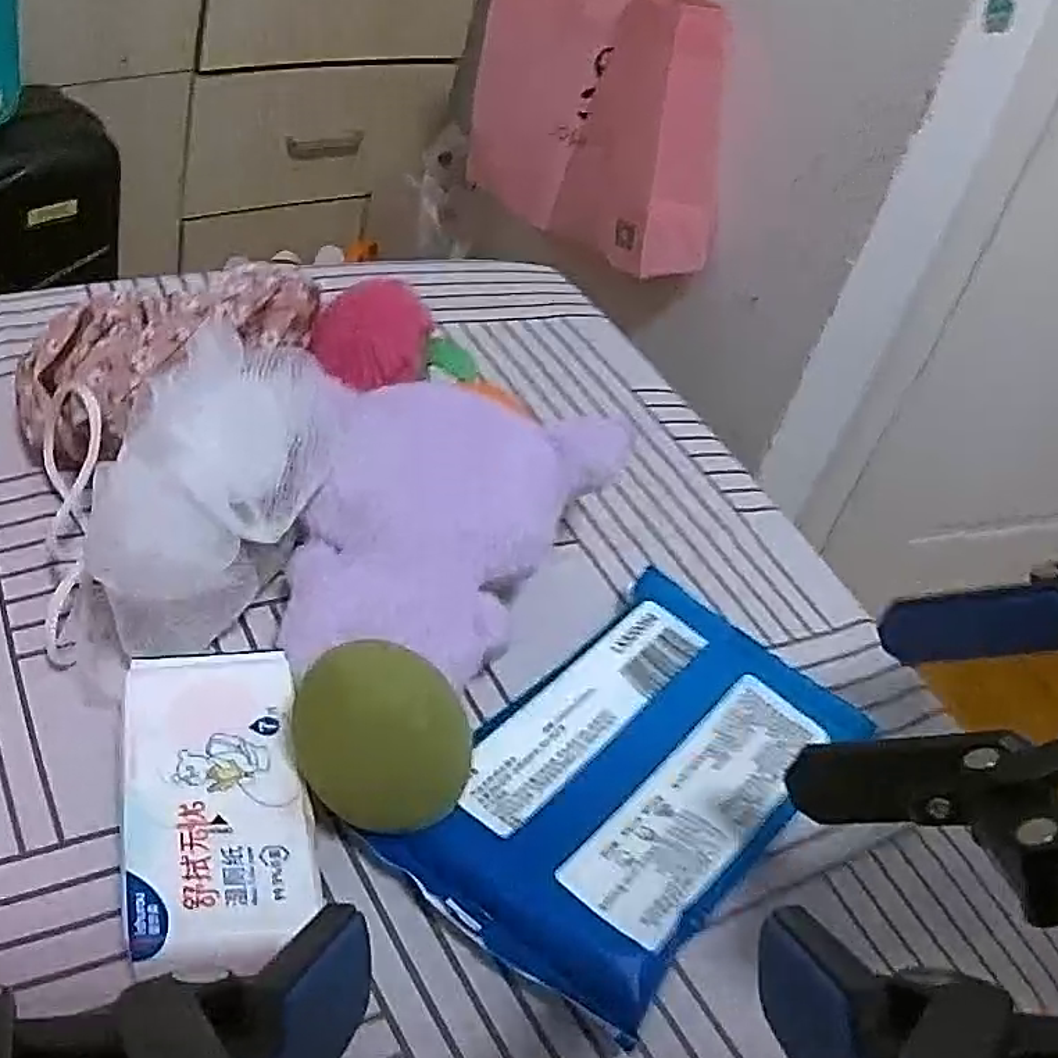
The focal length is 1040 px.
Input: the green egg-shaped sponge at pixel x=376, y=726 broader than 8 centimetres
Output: no
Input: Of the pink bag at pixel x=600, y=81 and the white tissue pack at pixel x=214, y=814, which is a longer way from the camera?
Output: the pink bag
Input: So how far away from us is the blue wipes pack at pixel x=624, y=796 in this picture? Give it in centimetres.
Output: 25.9 centimetres
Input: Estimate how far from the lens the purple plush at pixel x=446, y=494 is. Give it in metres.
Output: 0.277 metres
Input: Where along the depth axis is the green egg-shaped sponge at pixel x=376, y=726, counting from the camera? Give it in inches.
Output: 8.9 inches
